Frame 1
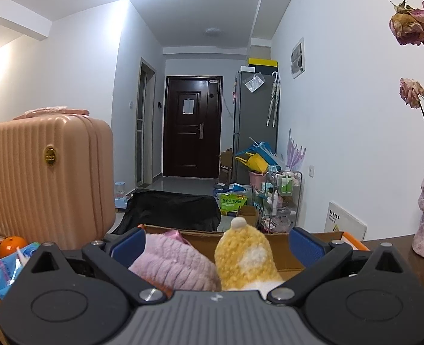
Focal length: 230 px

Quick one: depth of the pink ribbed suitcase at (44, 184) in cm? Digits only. 27.2
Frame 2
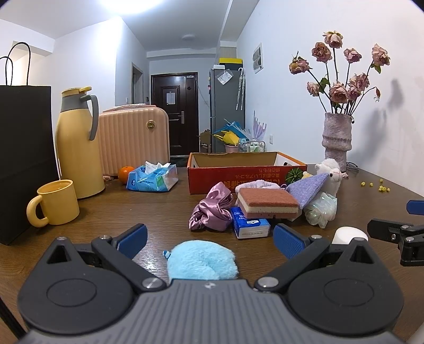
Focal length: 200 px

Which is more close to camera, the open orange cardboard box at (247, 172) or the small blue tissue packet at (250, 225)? small blue tissue packet
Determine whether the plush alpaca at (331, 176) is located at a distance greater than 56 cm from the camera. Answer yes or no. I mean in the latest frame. no
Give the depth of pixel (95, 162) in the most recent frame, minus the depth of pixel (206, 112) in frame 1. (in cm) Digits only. -401.7
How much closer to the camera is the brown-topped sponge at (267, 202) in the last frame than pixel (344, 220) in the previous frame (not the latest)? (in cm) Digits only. 73.3
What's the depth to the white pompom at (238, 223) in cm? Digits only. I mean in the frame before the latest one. 19.2
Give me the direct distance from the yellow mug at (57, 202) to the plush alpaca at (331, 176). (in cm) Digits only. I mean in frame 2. 56.5
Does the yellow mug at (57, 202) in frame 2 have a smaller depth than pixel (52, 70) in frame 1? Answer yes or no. yes
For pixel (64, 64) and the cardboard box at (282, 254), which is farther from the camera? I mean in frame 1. pixel (64, 64)
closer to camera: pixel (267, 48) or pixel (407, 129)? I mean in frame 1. pixel (407, 129)
